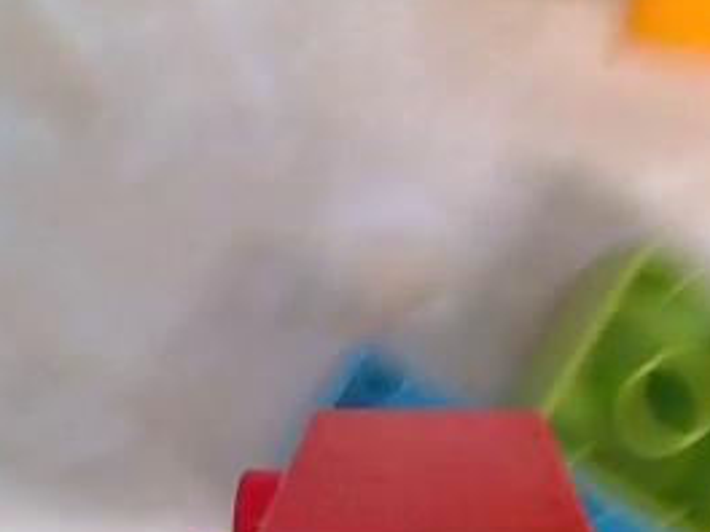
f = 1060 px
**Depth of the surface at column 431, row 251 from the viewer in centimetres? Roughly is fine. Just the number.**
16

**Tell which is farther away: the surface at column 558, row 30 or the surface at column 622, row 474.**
surface at column 558, row 30

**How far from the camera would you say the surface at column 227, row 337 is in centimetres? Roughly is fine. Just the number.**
16

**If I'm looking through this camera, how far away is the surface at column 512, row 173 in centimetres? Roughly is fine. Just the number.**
16

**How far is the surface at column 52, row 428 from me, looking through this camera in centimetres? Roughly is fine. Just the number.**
15

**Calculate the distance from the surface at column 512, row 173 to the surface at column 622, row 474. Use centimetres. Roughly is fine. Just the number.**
5

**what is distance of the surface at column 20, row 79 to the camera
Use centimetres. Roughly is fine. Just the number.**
16

